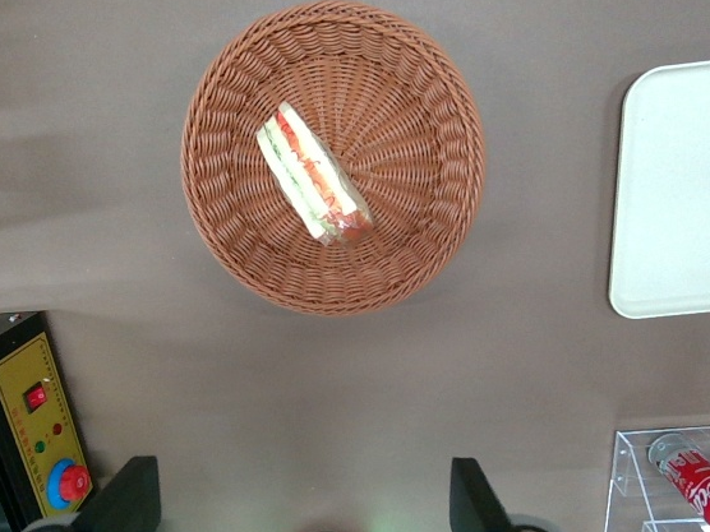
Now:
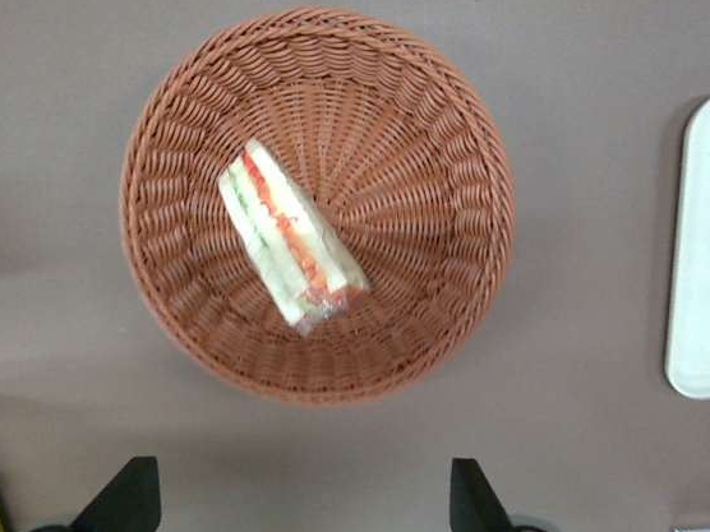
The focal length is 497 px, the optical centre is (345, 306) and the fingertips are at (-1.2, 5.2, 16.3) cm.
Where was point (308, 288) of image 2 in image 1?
[329, 212]
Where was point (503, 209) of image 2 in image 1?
[477, 159]
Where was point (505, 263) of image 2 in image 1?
[477, 202]
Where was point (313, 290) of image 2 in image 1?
[332, 213]
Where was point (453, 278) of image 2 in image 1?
[439, 216]
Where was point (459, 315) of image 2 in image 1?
[442, 244]
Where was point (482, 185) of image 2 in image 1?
[461, 140]
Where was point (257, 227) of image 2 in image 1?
[288, 169]
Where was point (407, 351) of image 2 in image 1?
[402, 273]
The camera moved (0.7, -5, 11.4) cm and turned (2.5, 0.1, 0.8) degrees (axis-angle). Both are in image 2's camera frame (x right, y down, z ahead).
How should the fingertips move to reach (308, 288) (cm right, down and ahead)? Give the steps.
Same point in image 1: (329, 212)
Lens distortion: small
With the camera's turn undone = (329, 212) rotated by (-2.5, -0.1, -0.8) degrees = (327, 235)
Disparity in y = 235 - 288 = -53 px
Pixels from centre = 235 - 306 = -71 px
Depth = (focal length × move down - pixels from centre × move ahead) / disparity = (497 × (-5) - (-71) × 11.4) / (-53) = (-2485 - (-809.4)) / (-53) = -1675.6 / (-53) = 31.6 cm
Right of the camera = (x - centre x) × depth / focal length = (308 - 345) × 31.6 / 497 = -2.4 cm
Down from the camera = (y - centre y) × depth / focal length = (288 - 306) × 31.6 / 497 = -1.1 cm
From the fingertips = (right, down, depth) - fingertips = (-2.4, -1.1, 31.6) - (-1.2, 5.2, 16.3) = (-1.2, -6.3, 15.3) cm
Would closing now pinch that exact spot? no
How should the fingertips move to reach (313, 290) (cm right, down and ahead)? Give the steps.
Same point in image 1: (332, 213)
Lens distortion: small
With the camera's turn undone = (332, 213) rotated by (-2.5, -0.1, -0.8) degrees = (330, 235)
Disparity in y = 235 - 290 = -55 px
Pixels from centre = 235 - 306 = -71 px
Depth = (focal length × move down - pixels from centre × move ahead) / disparity = (497 × (-5) - (-71) × 11.4) / (-55) = (-2485 - (-809.4)) / (-55) = -1675.6 / (-55) = 30.5 cm
Right of the camera = (x - centre x) × depth / focal length = (313 - 345) × 30.5 / 497 = -2.0 cm
Down from the camera = (y - centre y) × depth / focal length = (290 - 306) × 30.5 / 497 = -1.0 cm
From the fingertips = (right, down, depth) - fingertips = (-2.0, -1.0, 30.5) - (-1.2, 5.2, 16.3) = (-0.8, -6.2, 14.2) cm
Would closing now pinch that exact spot? no
